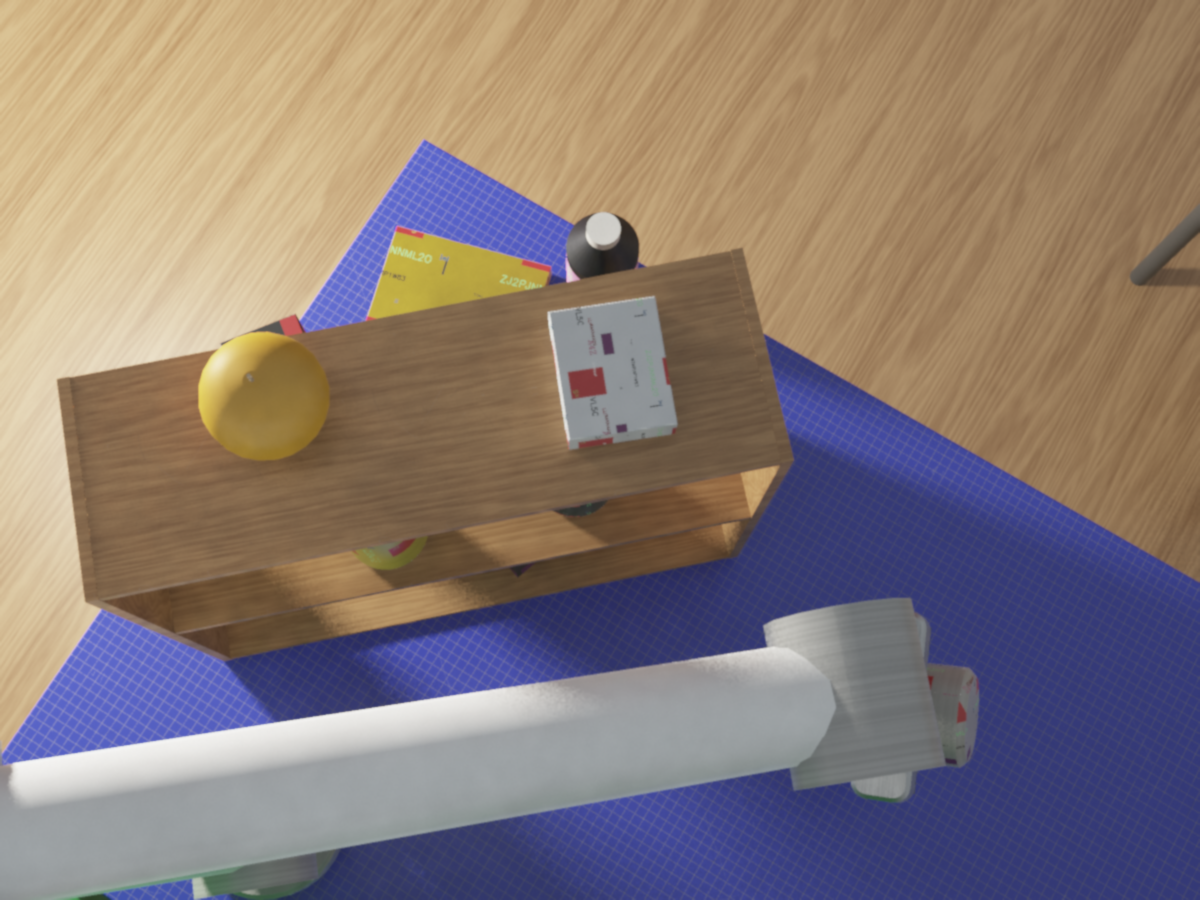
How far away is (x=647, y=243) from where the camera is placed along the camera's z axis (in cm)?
227.4

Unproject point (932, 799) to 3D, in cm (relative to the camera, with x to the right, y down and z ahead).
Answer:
(29.8, 31.3, 135.8)

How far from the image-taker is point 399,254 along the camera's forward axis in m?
1.451

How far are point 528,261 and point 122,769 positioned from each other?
2.392ft

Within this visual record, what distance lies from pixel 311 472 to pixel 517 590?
40.4cm

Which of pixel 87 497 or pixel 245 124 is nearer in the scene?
pixel 87 497

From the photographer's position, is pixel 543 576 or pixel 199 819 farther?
pixel 543 576

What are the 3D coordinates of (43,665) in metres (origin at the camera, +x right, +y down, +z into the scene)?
(-0.778, 0.301, 2.118)

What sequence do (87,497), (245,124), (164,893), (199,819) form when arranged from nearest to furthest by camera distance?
(199,819) < (87,497) < (164,893) < (245,124)

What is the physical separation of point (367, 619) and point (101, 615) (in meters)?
0.245

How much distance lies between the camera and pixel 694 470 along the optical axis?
3.359ft

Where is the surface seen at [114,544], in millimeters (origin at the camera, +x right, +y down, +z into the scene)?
(-323, 63, 1008)

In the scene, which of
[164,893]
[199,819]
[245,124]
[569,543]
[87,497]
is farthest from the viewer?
[245,124]

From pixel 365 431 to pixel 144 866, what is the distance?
320 millimetres

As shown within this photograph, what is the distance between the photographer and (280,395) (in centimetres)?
95.7

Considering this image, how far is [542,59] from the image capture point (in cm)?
234.3

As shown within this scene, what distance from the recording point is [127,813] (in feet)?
2.742

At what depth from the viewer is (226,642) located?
4.489ft

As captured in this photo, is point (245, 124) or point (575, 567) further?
point (245, 124)

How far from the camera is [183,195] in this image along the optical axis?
2.285 metres

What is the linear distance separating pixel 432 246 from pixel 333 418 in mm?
458

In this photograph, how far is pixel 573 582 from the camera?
54.81 inches

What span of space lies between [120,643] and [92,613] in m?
0.803
